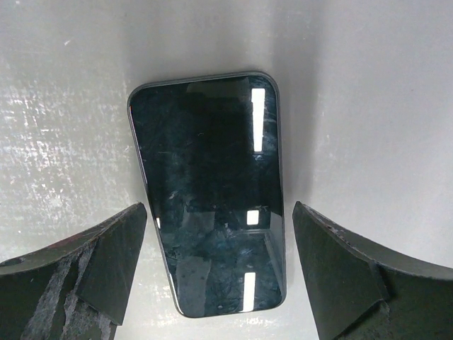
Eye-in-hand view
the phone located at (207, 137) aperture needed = 7.1 centimeters
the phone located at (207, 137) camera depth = 13.6 centimeters
